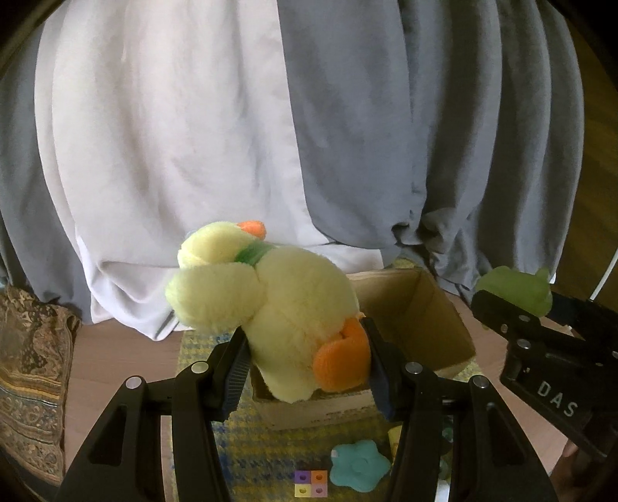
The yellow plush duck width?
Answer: 2.0 inches.
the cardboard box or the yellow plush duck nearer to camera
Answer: The yellow plush duck.
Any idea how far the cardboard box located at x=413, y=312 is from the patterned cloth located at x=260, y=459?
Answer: 12.1 inches.
